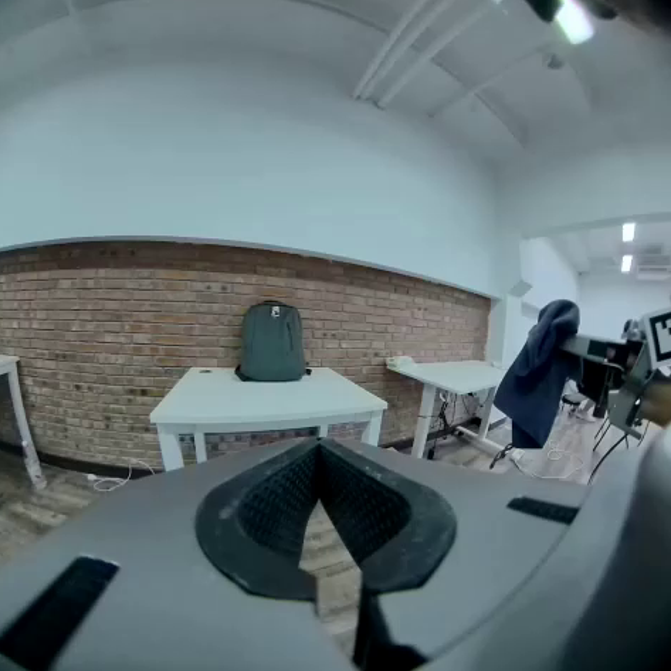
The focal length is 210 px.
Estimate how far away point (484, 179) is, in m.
1.635
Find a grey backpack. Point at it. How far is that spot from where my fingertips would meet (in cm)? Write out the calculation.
Where the fingertips would meet: at (328, 434), depth ~ 11.0 cm
Grey backpack: at (273, 355), depth ~ 93.8 cm
Ahead = object depth - fingertip depth = 93.8 - 11.0 = 82.8 cm
Right of the fingertips ~ -18.8 cm
Down from the fingertips ~ 3.2 cm
Distance = sqrt(ahead**2 + right**2 + down**2) = sqrt(82.8**2 + (-18.8)**2 + 3.2**2) = 85.0 cm
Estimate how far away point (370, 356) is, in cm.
144.4
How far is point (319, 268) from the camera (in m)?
1.271
